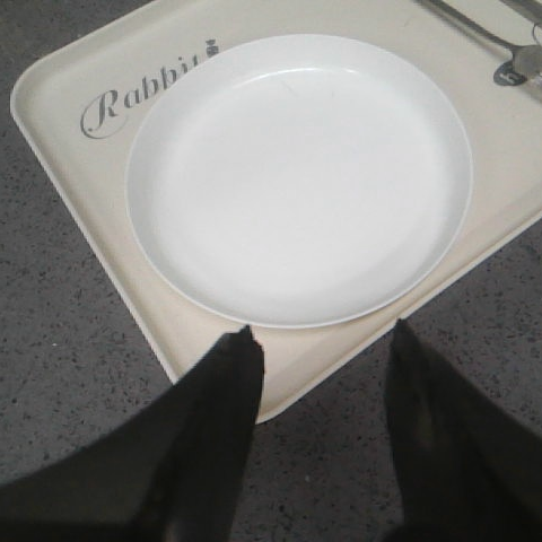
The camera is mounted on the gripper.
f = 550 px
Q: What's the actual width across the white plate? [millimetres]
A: approximately 184 mm
